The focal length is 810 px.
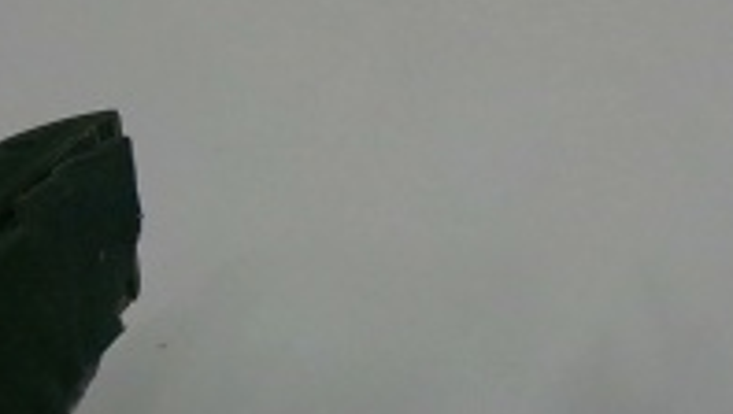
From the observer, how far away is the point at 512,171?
0.737ft

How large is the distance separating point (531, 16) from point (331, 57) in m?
0.079

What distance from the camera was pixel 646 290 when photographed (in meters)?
0.198

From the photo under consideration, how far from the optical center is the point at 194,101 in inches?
9.32

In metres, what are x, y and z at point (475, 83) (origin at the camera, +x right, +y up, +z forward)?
(0.035, 0.040, 0.252)

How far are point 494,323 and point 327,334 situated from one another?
3.8cm

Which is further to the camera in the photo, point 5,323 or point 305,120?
point 305,120

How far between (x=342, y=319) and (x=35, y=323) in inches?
4.54

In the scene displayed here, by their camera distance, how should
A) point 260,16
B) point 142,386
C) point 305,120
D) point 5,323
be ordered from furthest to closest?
point 260,16
point 305,120
point 142,386
point 5,323

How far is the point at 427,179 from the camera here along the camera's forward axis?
220 mm

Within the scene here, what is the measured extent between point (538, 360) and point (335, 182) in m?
0.071

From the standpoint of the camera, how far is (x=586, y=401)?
175 millimetres

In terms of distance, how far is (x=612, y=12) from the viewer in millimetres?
288

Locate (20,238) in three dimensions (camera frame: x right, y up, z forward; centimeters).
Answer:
(-2.9, -0.2, 7.2)

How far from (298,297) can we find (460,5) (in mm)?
141

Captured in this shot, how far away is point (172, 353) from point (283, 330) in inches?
0.92

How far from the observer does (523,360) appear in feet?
0.597

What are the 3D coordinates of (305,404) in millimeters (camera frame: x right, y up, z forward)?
(-12, -40, 172)

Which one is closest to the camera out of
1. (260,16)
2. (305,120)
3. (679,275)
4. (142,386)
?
(142,386)

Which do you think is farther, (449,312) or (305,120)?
(305,120)

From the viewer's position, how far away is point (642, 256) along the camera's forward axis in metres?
0.205

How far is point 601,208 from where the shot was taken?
8.53 inches
